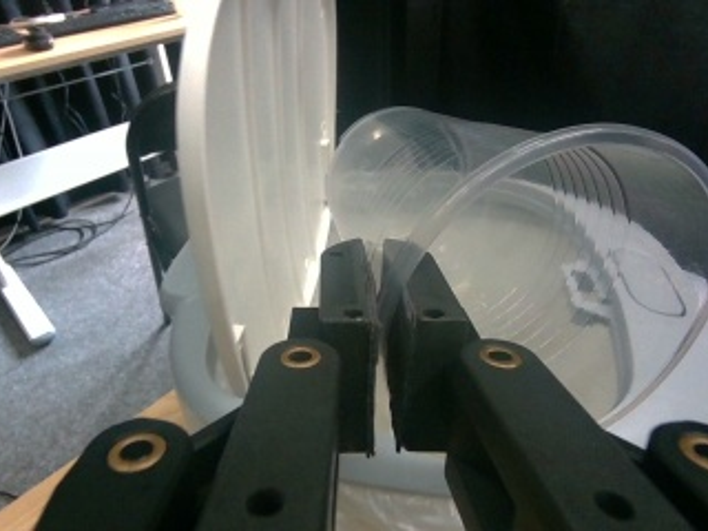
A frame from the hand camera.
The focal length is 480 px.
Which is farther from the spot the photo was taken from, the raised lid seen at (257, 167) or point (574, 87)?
Point (574, 87)

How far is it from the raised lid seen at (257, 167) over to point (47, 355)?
Roughly 1463 mm

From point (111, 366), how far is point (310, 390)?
Roughly 1405 mm

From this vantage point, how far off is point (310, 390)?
Roughly 66 mm

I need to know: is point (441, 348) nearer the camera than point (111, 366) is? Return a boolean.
True

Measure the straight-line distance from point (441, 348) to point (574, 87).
Roughly 1369 mm

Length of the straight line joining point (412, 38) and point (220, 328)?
Roughly 1395 mm

